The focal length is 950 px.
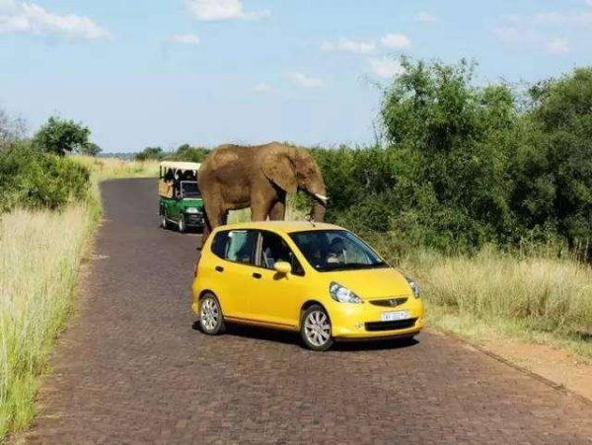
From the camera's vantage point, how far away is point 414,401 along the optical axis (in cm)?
990

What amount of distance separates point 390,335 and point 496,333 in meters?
2.42

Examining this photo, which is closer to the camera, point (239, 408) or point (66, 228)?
point (239, 408)

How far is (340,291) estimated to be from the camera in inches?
492

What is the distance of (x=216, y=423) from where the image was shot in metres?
8.94

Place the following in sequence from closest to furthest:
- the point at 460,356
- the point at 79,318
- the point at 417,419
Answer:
the point at 417,419 < the point at 460,356 < the point at 79,318

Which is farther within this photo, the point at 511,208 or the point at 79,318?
the point at 511,208

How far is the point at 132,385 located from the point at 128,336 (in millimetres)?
3405

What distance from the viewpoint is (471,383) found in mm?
10844

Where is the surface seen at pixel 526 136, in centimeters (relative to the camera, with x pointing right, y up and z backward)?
(604, 225, -2503)

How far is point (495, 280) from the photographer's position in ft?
54.6

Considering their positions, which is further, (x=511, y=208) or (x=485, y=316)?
(x=511, y=208)

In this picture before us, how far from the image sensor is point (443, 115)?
942 inches

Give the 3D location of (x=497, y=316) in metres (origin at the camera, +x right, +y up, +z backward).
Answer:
(3.36, -1.56, -15.87)

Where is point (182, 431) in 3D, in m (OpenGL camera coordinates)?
(-1.03, -1.90, -8.66)

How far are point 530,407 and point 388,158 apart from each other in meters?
17.2

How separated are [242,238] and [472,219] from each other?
1105 centimetres

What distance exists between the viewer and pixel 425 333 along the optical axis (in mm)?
14359

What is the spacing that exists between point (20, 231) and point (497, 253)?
1137cm

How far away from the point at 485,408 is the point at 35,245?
1316 centimetres

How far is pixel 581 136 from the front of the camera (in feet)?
79.5

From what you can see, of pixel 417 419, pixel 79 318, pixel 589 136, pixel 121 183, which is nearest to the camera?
pixel 417 419

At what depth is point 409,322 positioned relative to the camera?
12.8 metres
